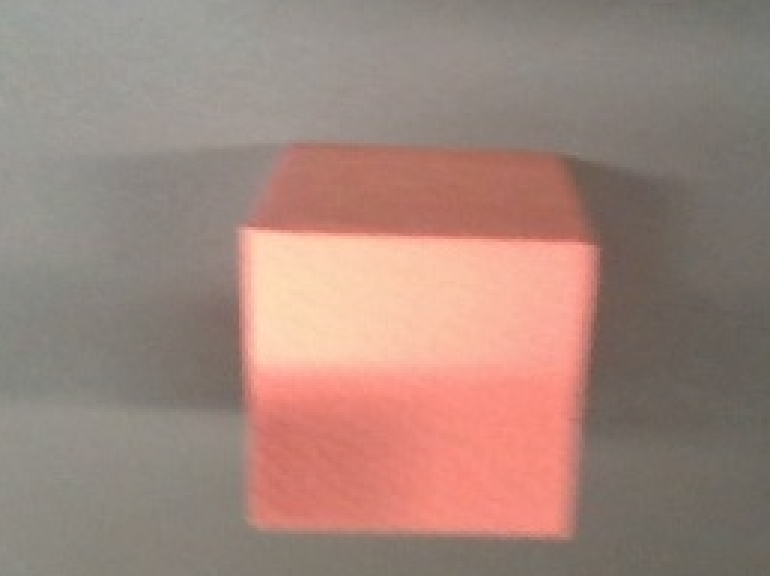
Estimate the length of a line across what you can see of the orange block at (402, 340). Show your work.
Physical span: about 6.0 cm
Edges: (243, 335), (586, 346)
Apparent span = sqrt((586 - 243)^2 + (346 - 335)^2) = 343 px
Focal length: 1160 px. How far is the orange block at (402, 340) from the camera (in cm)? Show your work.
Depth = focal length * physical span / apparent span = 1160 * 6.0 / 343 = 20.3 cm
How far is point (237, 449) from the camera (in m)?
0.279
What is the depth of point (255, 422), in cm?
20.9
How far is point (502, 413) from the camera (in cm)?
20.9
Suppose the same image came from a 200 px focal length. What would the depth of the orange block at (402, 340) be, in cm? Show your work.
Depth = focal length * physical span / apparent span = 200 * 6.0 / 343 = 3.5 cm
